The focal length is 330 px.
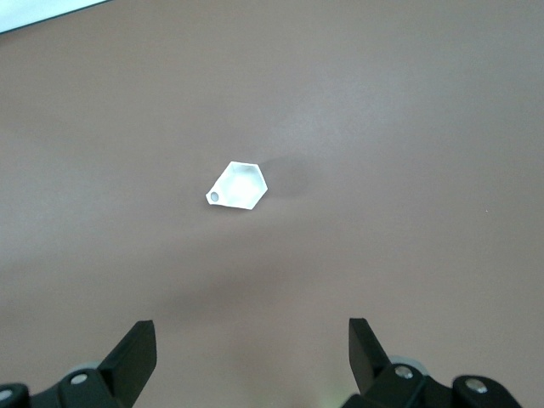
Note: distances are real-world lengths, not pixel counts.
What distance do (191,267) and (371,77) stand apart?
20.26 inches

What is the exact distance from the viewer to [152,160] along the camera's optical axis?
0.659 m

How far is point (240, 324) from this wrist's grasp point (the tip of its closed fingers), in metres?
0.562

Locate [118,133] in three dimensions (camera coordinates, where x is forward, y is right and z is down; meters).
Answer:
(0.657, -0.312, -0.145)

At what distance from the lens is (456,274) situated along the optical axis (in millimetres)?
651

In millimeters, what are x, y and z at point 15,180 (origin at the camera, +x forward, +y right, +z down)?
(680, -540, -52)

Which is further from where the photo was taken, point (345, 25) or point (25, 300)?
point (25, 300)

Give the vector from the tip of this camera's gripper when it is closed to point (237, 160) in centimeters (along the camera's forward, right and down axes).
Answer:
(48.9, -6.2, -14.9)

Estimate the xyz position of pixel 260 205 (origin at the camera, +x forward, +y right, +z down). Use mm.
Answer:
(658, -27, 0)

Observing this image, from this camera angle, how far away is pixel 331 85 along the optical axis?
2.047ft

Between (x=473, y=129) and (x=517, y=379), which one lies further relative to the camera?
(x=517, y=379)

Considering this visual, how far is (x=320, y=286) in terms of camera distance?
0.670 m

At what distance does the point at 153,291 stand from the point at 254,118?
0.416m

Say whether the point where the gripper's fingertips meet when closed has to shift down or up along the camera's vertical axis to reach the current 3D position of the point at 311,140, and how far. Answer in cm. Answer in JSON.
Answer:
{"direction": "up", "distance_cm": 18.5}

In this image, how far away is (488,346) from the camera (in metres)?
0.665

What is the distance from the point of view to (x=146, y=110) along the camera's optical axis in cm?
64.9

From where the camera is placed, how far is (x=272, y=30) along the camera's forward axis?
61.6cm

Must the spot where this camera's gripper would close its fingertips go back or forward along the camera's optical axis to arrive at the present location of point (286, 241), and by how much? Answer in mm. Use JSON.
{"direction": "forward", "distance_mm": 500}

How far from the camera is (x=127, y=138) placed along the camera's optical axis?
657mm

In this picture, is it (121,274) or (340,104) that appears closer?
(340,104)

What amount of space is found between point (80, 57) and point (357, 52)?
1.764 ft

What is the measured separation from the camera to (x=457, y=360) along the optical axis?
67.3cm

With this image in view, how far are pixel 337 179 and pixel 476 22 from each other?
0.378 m

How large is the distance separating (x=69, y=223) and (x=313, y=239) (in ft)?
1.670

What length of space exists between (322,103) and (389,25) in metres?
0.185
